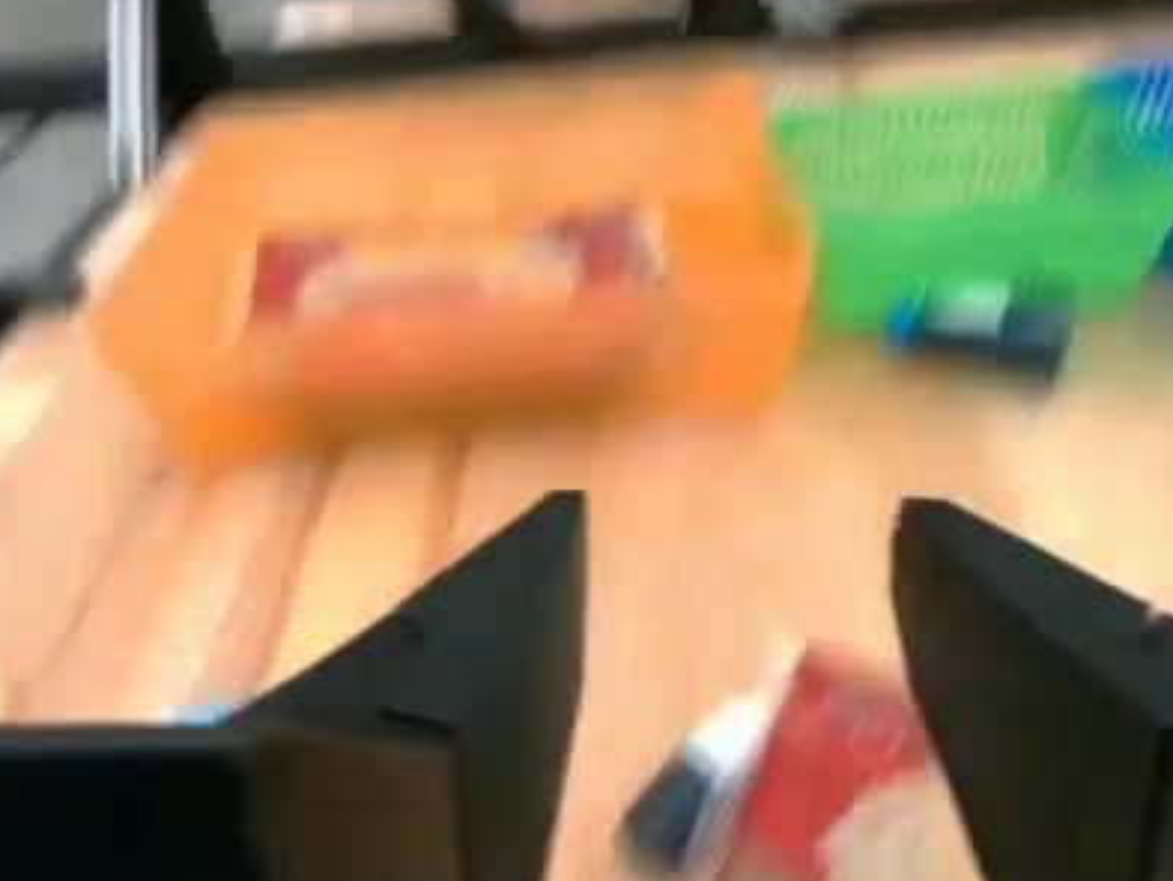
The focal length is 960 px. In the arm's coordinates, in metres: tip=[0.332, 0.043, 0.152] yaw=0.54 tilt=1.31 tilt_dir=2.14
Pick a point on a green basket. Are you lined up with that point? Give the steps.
Green basket: at (920, 174)
Going straight down, the gripper lands: below the picture
Error right in the picture ≈ 0.105 m
Error up in the picture ≈ 0.340 m
Picture right, in the arm's axes = (cos(yaw), sin(yaw)) = (cos(0.54), sin(0.54)) = (0.858, 0.514)
Picture up, in the arm's axes = (-sin(yaw), cos(yaw)) = (-0.514, 0.858)
Move = error right × picture right + error up × picture up = 0.105 × (0.858, 0.514) + 0.340 × (-0.514, 0.858) = (-0.085, 0.346) m
Target = tip + move = (0.332, 0.043) + (-0.085, 0.346) = (0.247, 0.389) m
Distance to move = √((-0.085)² + 0.346²) = 0.356 m
Lined up (within 0.02 m)? 0.356 ≥ 0.02, so no
